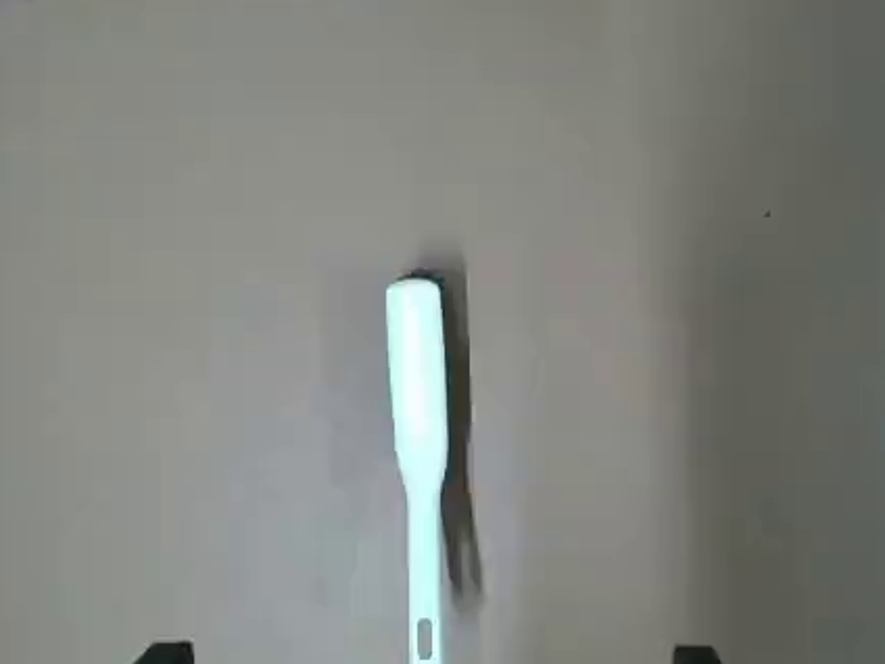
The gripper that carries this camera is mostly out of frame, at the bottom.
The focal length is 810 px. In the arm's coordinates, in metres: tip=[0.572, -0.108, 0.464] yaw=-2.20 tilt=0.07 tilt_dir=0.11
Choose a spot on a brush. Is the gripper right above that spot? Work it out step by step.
Brush: pixel (418, 468)
Spot straight below the gripper: (512, 418)
Gap right in the image: about -0.063 m
Gap up in the image: about -0.030 m
Image right, in the arm's axes = (cos(yaw), sin(yaw)) = (cos(-2.20), sin(-2.20)) = (-0.589, -0.808)
Image up, in the arm's axes = (-sin(yaw), cos(yaw)) = (0.808, -0.589)
Move = gap right * image right + gap up * image up = -0.063 * (-0.589, -0.808) + (-0.030) * (0.808, -0.589) = (0.013, 0.069) m
New position = tip + move = (0.572, -0.108) + (0.013, 0.069) = (0.585, -0.039) m
Length of the move = sqrt(0.013^2 + 0.069^2) = 0.070 m
Lined up (within 0.02 m)? 0.070 >= 0.02, so no
